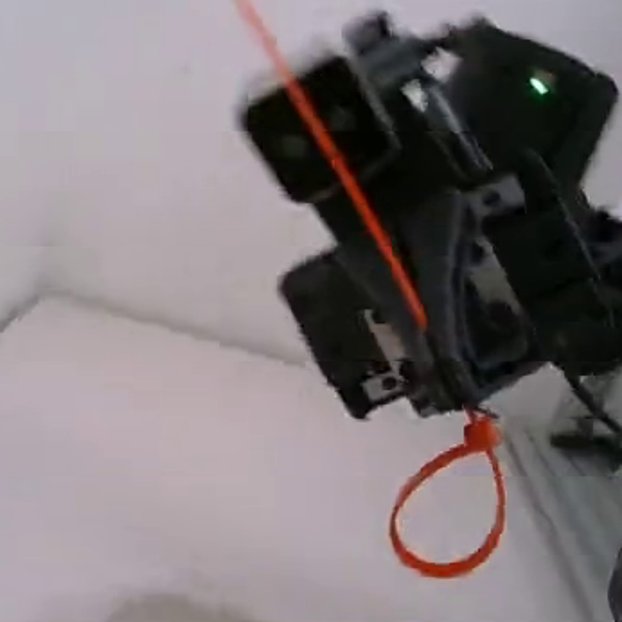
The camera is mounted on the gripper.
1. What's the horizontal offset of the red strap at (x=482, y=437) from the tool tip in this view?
6 cm to the right
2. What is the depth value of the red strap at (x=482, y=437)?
19 cm
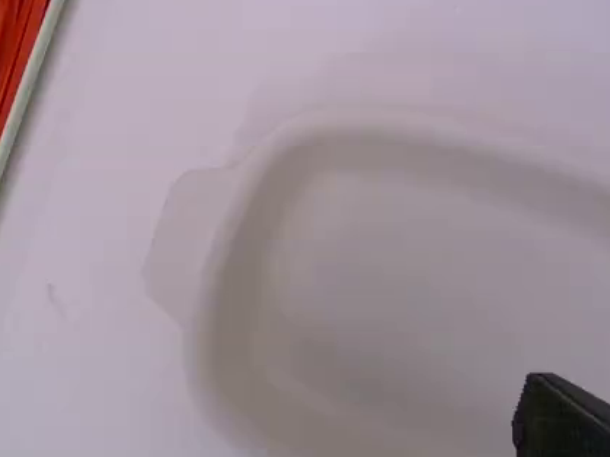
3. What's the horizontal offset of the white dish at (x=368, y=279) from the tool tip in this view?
5 cm to the right
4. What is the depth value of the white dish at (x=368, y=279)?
24 cm
